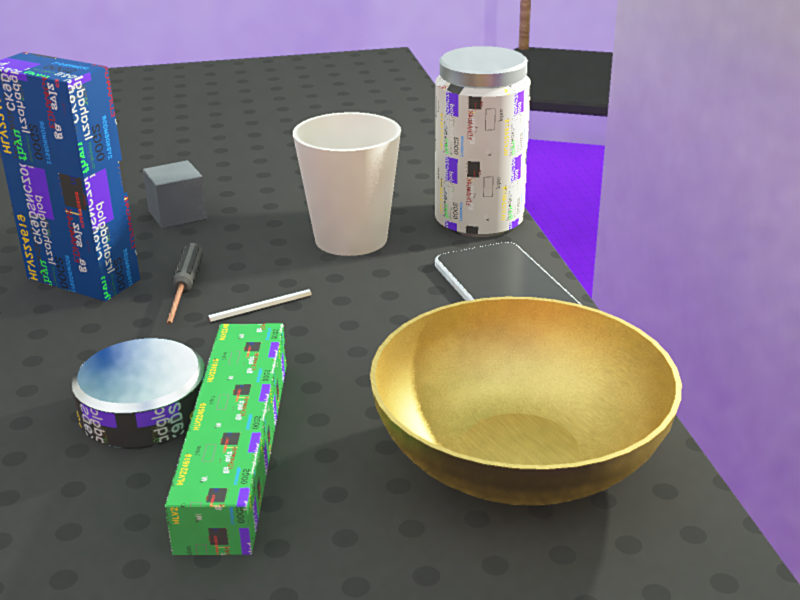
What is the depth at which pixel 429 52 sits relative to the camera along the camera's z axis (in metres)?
3.43

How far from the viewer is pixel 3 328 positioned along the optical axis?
0.81 metres

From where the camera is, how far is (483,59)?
34.76 inches

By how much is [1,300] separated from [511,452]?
1.442 ft

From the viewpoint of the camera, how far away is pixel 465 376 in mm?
707

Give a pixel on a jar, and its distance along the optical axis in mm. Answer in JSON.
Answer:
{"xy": [481, 140], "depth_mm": 880}

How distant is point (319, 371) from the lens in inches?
29.45

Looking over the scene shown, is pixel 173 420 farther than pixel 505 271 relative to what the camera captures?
No

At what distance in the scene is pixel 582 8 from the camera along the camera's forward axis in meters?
3.23

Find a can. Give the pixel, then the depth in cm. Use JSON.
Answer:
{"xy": [138, 392], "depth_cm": 66.6}

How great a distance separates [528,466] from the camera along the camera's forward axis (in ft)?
1.82

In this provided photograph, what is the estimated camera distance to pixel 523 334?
71.7cm

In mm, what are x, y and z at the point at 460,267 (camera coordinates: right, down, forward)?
(49, -27, 864)

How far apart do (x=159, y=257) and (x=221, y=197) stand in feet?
0.42

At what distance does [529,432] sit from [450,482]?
0.10 metres

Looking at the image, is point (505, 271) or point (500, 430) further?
point (505, 271)

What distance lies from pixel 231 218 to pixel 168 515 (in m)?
0.44

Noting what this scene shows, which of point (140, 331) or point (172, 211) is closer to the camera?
point (140, 331)

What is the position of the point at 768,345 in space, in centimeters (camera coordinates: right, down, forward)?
(40.9, 5.0, 117.4)
